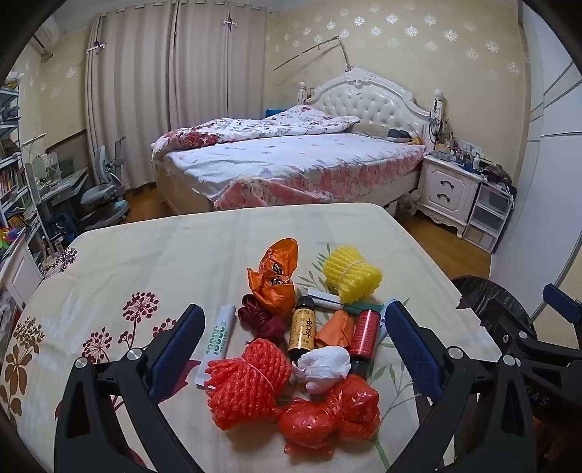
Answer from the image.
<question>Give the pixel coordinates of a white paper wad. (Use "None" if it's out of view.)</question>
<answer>(324,366)</answer>
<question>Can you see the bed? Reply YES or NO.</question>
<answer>YES</answer>
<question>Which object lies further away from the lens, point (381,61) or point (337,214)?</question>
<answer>point (381,61)</answer>
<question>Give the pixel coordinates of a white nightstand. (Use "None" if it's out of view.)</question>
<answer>(451,189)</answer>
